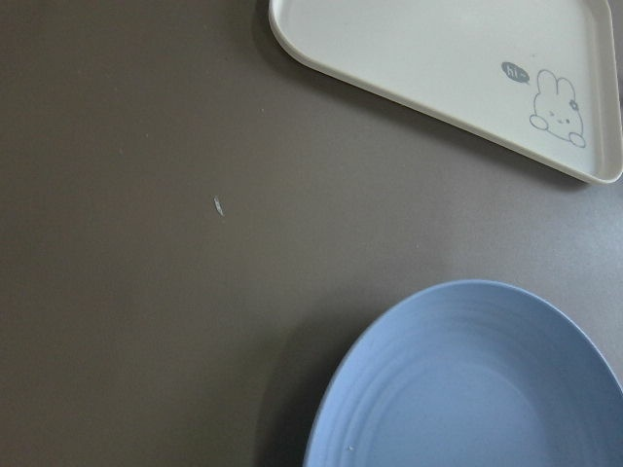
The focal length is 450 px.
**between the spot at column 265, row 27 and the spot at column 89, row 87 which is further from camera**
spot at column 265, row 27

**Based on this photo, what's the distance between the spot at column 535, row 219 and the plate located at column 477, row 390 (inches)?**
5.4

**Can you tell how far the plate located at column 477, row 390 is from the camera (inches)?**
10.6

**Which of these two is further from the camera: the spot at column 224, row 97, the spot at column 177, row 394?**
spot at column 224, row 97

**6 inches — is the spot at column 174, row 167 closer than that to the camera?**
No

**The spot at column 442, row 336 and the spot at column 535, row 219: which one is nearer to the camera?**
spot at column 442, row 336

